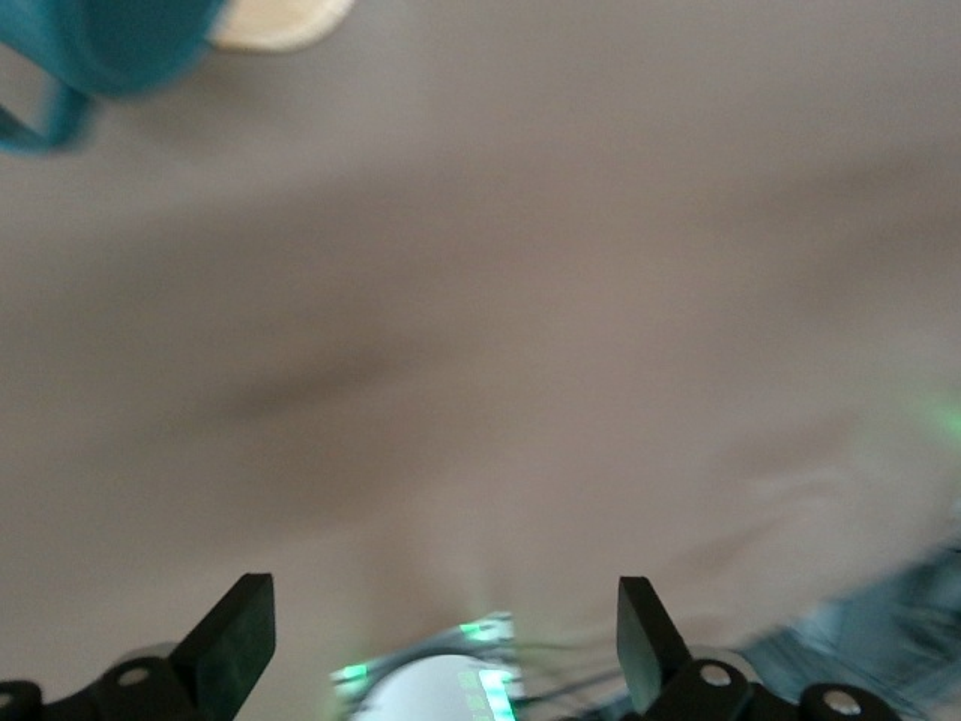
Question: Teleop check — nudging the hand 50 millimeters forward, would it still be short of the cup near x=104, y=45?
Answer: Yes.

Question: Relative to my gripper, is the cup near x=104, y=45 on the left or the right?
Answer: Left.

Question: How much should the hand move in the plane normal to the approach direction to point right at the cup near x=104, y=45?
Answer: Left by 148 millimeters and up by 188 millimeters.

